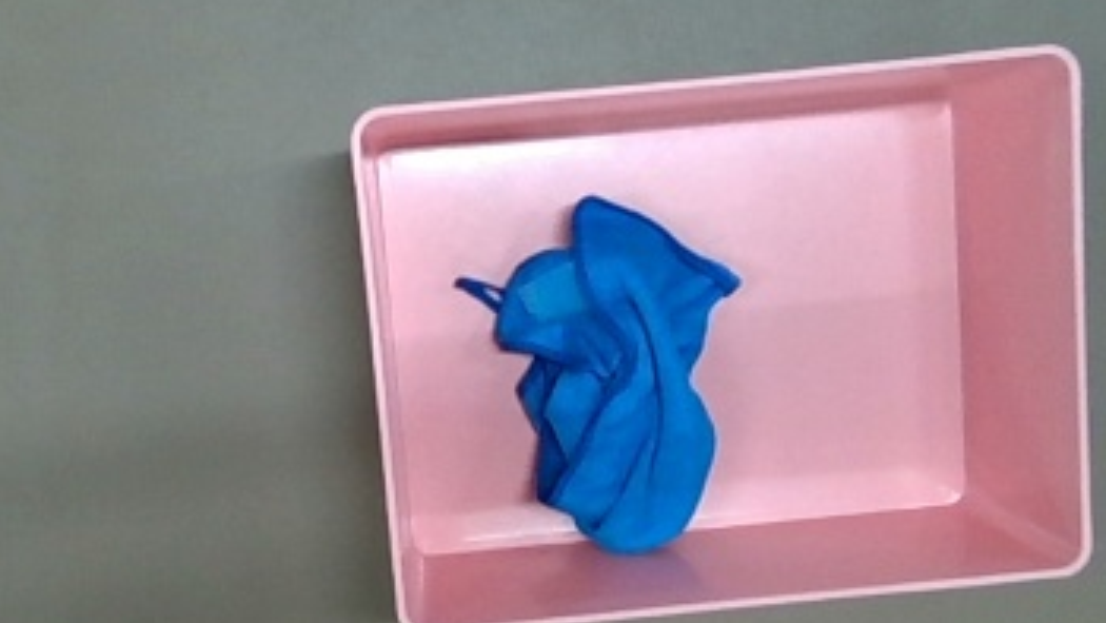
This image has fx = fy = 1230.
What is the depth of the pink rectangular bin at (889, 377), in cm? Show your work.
Real size ~ 33.5 cm
Opposite edges: (376, 376), (1081, 311)
Apparent size = sqrt((1081 - 376)**2 + (376 - 311)**2) = 708 px
Depth = focal length * real size / apparent size = 1230 * 33.5 / 708 = 58.2 cm
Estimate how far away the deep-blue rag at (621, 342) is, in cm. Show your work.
Real size ~ 16.4 cm
Opposite edges: (572, 216), (689, 517)
Apparent size = sqrt((689 - 572)**2 + (517 - 216)**2) = 323 px
Depth = focal length * real size / apparent size = 1230 * 16.4 / 323 = 62.5 cm
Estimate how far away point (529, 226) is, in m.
0.637
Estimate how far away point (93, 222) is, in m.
0.638
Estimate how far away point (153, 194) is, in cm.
63.6
